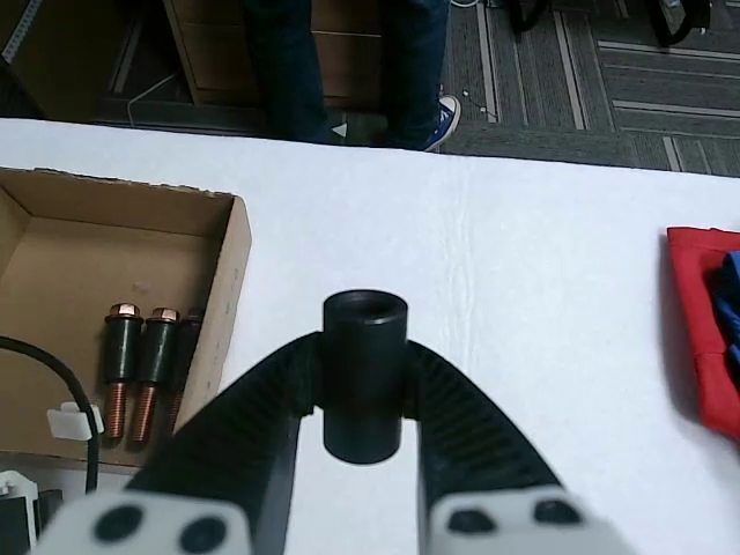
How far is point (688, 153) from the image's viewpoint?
4.177 feet

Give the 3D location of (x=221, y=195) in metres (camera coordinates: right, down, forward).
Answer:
(-0.093, -0.048, 0.307)

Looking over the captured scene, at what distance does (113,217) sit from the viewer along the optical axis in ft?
1.103

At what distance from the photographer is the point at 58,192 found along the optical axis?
1.044 feet

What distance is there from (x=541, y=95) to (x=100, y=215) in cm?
122.1

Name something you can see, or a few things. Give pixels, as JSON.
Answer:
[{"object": "bare sleeve", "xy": [363, 319]}]

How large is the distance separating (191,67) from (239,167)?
37.23 inches

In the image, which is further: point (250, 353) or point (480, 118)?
point (480, 118)

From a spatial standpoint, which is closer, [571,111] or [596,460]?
[596,460]

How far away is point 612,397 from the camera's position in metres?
0.319

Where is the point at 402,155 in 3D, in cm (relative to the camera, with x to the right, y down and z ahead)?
(1.8, -9.2, 39.0)

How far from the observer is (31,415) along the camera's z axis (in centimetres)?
28.5

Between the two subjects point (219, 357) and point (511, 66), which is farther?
point (511, 66)

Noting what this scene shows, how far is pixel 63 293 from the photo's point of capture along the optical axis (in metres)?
0.320

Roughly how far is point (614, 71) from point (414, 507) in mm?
1421

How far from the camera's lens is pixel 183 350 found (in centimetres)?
30.5

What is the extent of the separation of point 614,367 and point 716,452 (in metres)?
0.073

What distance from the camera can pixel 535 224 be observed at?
37.2 cm
